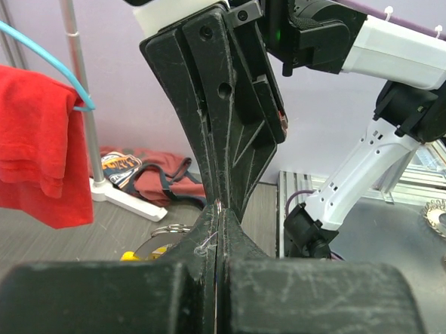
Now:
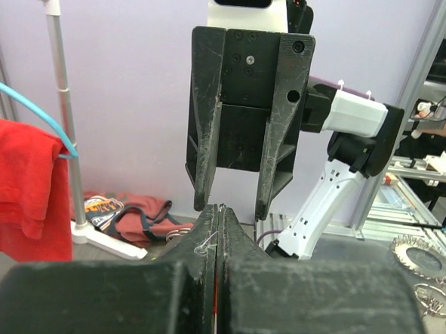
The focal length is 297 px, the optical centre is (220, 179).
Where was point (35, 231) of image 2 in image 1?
[54, 190]
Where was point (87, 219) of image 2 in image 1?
[105, 176]
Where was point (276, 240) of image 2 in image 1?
[303, 203]
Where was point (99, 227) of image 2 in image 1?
[118, 184]
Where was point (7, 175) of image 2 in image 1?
[20, 130]
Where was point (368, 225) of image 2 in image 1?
[399, 188]
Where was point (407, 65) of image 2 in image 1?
out of view
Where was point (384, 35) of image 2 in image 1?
out of view
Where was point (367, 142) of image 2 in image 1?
[427, 98]
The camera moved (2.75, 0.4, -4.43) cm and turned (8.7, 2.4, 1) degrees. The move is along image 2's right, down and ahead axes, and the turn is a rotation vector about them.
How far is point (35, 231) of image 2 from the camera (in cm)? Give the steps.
Same point in image 1: (54, 190)
Lens distortion: small
With the camera's turn undone = (54, 190) rotated by (-8.7, -2.4, -1) degrees = (35, 240)
Shift in y = 240 − 231 = 9 px, too small to triangulate
Estimated depth ≈ 42.6 cm
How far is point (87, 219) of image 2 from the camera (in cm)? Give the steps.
Same point in image 1: (105, 176)
Lens distortion: small
With the camera's turn undone = (105, 176) rotated by (-8.7, -2.4, -1) degrees = (89, 224)
Shift in y = 224 − 219 = 5 px, too small to triangulate
Estimated depth ≈ 74.4 cm
